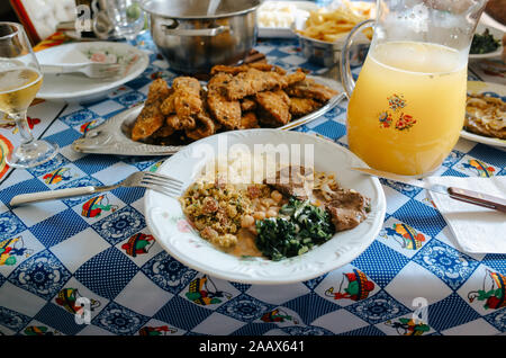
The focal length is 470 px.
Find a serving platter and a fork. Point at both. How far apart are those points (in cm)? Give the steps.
Serving platter: pixel (126, 118), depth ≈ 70.9 cm
Fork: pixel (129, 180), depth ≈ 54.4 cm
Offset in the image plane ≈ 10.4 cm
Depth offset = 70.9 − 54.4 = 16.5 cm
Total distance = √(offset in the image plane² + depth offset²) = √(10.4² + 16.5²) = 19.5 cm
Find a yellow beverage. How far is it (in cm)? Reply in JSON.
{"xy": [407, 107], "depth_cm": 53.8}
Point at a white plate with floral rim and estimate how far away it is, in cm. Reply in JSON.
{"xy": [261, 267], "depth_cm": 44.3}
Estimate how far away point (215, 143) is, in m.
0.59
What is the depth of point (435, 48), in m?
0.54
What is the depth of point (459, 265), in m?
0.48
